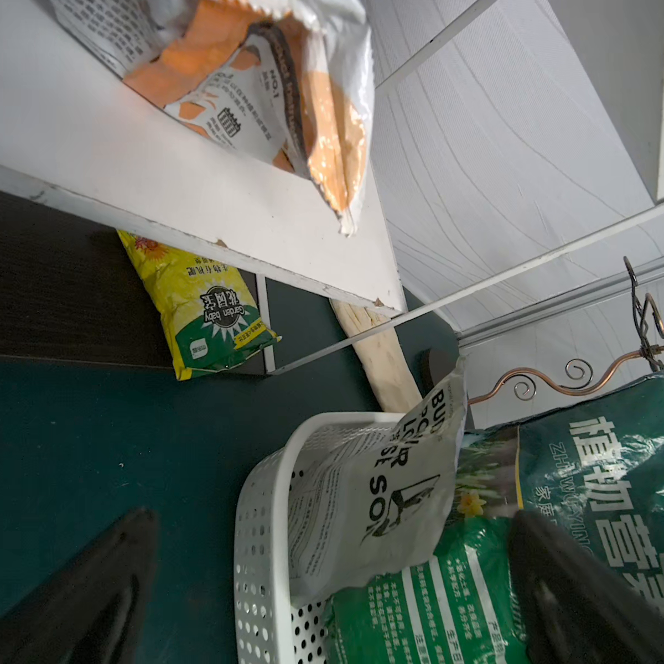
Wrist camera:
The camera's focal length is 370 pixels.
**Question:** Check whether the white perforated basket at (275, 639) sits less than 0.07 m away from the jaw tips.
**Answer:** No

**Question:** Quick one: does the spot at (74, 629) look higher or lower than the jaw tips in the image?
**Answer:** The spot at (74, 629) is lower in the image.

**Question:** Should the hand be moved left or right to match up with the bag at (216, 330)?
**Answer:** Hmm, left.

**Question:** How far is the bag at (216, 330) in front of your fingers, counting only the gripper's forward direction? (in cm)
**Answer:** 20.7 cm from the fingertips.

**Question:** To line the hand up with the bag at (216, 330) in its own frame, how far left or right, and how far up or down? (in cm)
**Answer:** In the gripper frame, pointing the fingers straight at the bag at (216, 330) calls for a shift of 9.7 cm to the left and 5.5 cm down.

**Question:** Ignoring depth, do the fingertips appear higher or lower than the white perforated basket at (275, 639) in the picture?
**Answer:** The fingertips are higher in the picture.

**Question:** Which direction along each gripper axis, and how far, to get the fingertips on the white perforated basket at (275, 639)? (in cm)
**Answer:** It's 3.5 cm to the left, 16.6 cm down and 5.4 cm forward.

